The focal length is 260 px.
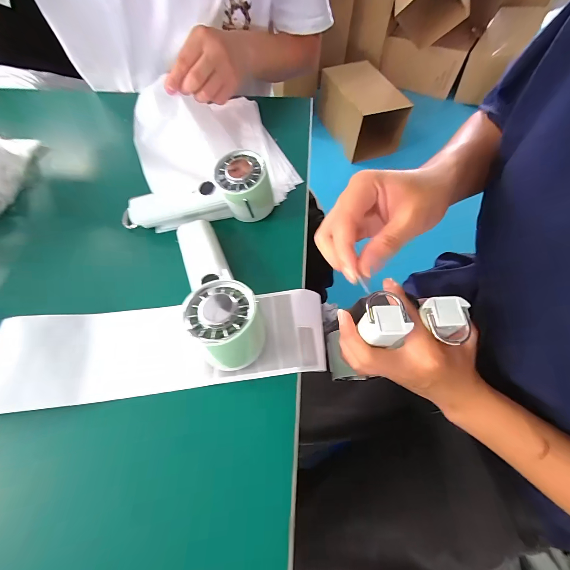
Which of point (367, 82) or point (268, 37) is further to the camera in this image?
point (367, 82)

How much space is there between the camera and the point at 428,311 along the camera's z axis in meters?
0.241

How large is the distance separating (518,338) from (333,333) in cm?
20.4

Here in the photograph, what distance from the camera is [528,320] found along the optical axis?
27.9 cm

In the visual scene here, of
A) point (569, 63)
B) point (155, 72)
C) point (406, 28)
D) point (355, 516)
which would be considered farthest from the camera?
point (406, 28)

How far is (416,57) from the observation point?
1498mm

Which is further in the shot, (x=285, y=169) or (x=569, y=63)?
(x=285, y=169)

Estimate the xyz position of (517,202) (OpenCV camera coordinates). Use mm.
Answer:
(237, -84, 268)

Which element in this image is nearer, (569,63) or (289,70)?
(569,63)

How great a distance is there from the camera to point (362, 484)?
368 millimetres

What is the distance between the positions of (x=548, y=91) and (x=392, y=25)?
187.7cm

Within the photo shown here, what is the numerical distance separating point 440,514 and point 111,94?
84.4cm

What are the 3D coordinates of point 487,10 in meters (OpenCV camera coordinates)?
(1.141, -1.542, 1.483)

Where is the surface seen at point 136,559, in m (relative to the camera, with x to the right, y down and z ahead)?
(-0.176, 0.324, 0.311)

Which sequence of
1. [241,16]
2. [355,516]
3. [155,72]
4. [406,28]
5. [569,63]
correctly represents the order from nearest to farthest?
[569,63]
[355,516]
[241,16]
[155,72]
[406,28]

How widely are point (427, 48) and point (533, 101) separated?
177.5cm

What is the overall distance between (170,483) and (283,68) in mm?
719

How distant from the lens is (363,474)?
1.229 ft

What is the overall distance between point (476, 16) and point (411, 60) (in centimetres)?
38.1

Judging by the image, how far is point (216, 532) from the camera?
0.339 m

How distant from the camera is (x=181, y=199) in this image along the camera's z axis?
323 mm

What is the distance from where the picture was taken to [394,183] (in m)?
0.216

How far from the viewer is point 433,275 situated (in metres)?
0.404
